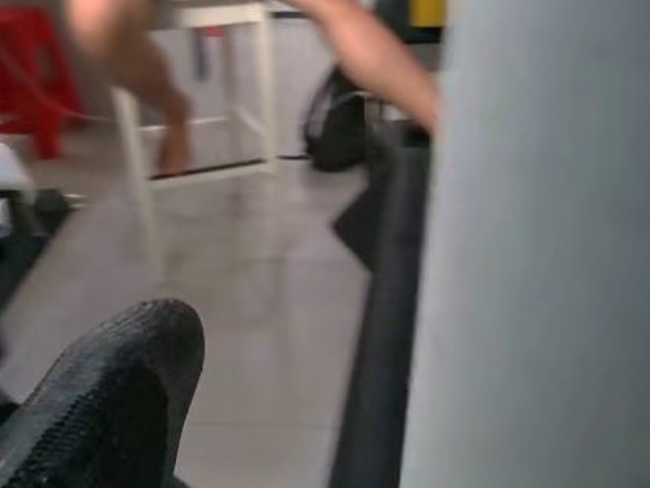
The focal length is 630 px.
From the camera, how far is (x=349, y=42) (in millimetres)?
989

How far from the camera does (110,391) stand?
7.0 centimetres

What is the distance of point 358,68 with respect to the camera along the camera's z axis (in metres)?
0.996

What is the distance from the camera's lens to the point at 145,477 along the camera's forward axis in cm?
7.4

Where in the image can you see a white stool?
[223,14]

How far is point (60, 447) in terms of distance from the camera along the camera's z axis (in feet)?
0.205

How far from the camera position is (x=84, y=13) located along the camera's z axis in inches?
37.73

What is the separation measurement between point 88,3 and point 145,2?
8.5 cm

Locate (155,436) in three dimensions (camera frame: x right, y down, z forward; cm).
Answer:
(-2.1, 2.4, 7.8)

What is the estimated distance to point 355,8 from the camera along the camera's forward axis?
38.92 inches

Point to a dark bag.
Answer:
(340,119)

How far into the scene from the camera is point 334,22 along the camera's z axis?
3.247ft

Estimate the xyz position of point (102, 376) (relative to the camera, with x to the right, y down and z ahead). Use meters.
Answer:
(-0.025, 0.015, 0.071)

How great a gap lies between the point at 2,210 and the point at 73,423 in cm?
7.8

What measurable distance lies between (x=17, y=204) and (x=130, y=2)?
0.941m
